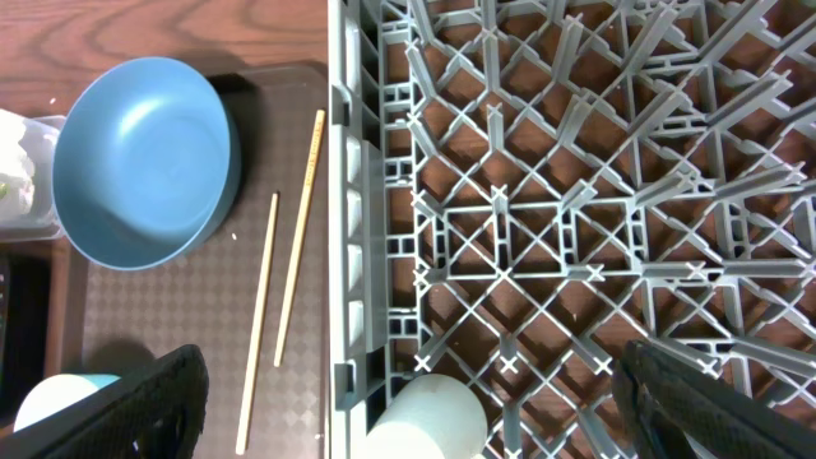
Horizontally speaking, is the light blue bowl at (148,152) right of the tool tip? Answer: No
How far is the light blue bowl at (148,152) in front of your fingers, counting only the direction they point? (in cm) Answer: 35.3
